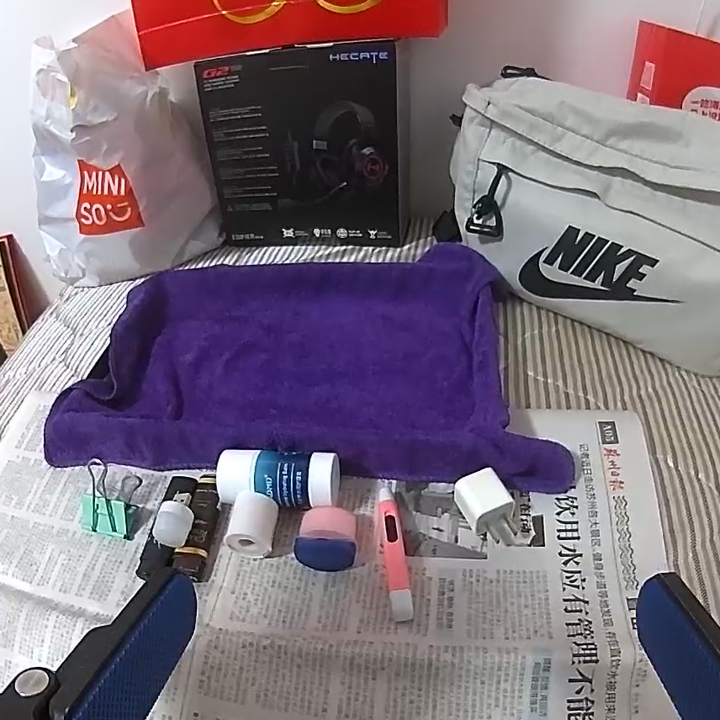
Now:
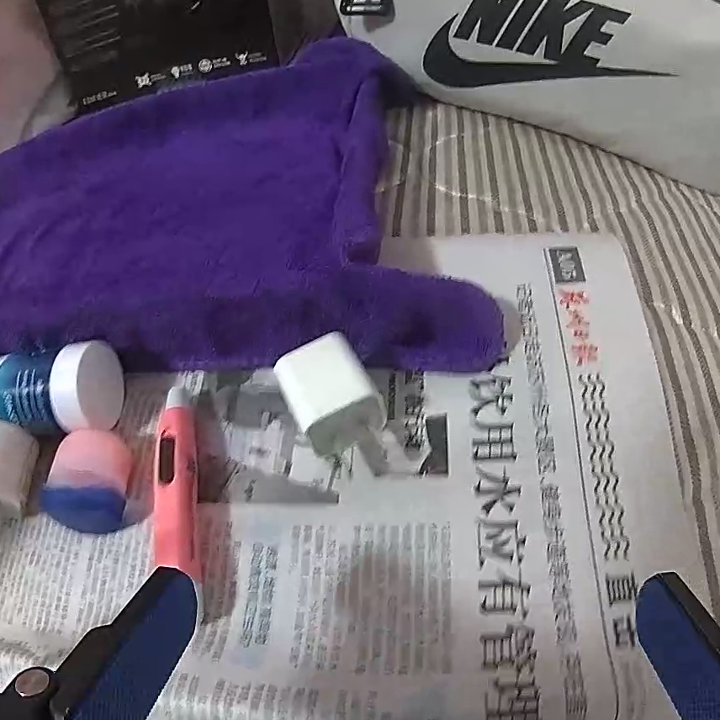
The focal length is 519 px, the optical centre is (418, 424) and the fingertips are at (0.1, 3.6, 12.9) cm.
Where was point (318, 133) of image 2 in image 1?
[445, 321]
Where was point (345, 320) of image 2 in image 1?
[494, 461]
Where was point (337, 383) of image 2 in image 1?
[493, 495]
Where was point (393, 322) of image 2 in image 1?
[518, 464]
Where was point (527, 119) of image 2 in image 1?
[584, 321]
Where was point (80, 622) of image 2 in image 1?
[320, 622]
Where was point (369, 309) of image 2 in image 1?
[506, 456]
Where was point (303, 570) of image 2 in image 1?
[469, 592]
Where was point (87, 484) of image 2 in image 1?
[335, 539]
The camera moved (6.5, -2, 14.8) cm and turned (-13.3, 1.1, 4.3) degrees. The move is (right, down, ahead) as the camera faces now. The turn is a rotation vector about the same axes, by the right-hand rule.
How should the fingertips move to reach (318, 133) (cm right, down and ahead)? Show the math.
Same point in image 1: (445, 321)
Lens distortion: too large to triangulate
Estimated depth ≈ 26.8 cm
Right of the camera ≈ -5.9 cm
Down from the camera ≈ -17.2 cm
From the fingertips = (right, down, depth) − fingertips = (-5.9, -17.2, 26.8) − (0.1, 3.6, 12.9) = (-6.0, -20.8, 13.9) cm
Would closing now pinch that exact spot? no
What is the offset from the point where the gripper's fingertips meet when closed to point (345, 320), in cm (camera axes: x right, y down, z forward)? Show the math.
Same point in image 1: (494, 461)
Lens distortion: small
Corrected for the turn = (494, 461) rotated by (13.3, -1.1, -4.3) degrees = (483, 334)
Shift in x = 483 − 345 = 138 px
Pixels from centre = 483 − 418 = 65 px
Depth = (focal length × move right − pixels from centre × move ahead) ÷ shift = (519 × 6.5 − 65 × 14.8) ÷ 138 = (3373.5 − 962) ÷ 138 = 2411.5 ÷ 138 = 17.5 cm
Right of the camera = (x − centre x) × depth ÷ focal length = (345 − 418) × 17.5 ÷ 519 = -2.5 cm
Down from the camera = (y − centre y) × depth ÷ focal length = (320 − 424) × 17.5 ÷ 519 = -3.5 cm
From the fingertips = (right, down, depth) − fingertips = (-2.5, -3.5, 17.5) − (0.1, 3.6, 12.9) = (-2.6, -7.1, 4.6) cm
Would closing now pinch that exact spot? no
